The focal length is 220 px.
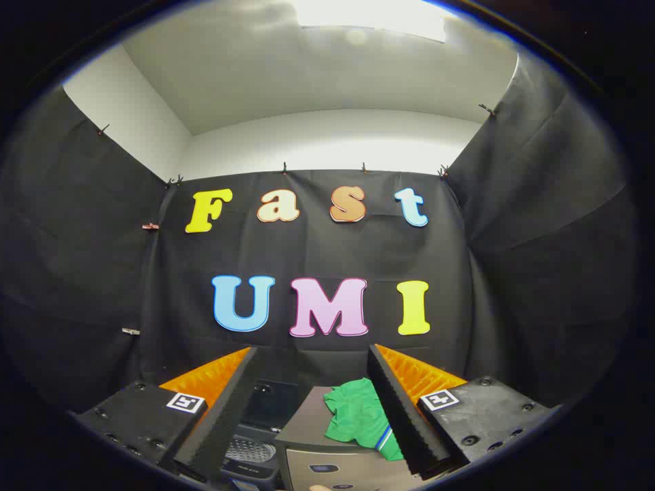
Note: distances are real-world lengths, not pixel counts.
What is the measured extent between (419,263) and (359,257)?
12.30 inches

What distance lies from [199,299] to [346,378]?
2.756ft

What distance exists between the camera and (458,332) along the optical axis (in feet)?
2.91

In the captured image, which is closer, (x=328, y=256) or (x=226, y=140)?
(x=328, y=256)

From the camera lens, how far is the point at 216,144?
1.78 m

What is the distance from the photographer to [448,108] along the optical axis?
1.70 meters

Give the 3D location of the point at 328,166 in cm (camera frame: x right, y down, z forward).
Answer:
(1.3, -63.5, 148.3)

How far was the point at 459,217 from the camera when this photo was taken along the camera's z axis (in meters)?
1.16

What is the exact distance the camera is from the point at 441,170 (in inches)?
53.36

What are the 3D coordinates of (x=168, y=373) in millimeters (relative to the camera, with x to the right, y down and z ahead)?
(-833, 774, 762)

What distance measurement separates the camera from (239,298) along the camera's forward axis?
38.73 inches

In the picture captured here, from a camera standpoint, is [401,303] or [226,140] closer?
[401,303]

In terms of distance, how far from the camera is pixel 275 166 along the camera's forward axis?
1515 millimetres

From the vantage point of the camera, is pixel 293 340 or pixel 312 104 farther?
pixel 312 104

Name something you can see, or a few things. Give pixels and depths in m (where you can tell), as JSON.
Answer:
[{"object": "grey box", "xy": [309, 436]}, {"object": "green cloth", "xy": [358, 416], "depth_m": 0.341}, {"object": "open washer", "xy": [254, 443]}]

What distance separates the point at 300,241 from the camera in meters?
1.13

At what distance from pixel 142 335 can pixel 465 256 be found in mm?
1870

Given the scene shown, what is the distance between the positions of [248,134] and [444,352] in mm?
2430
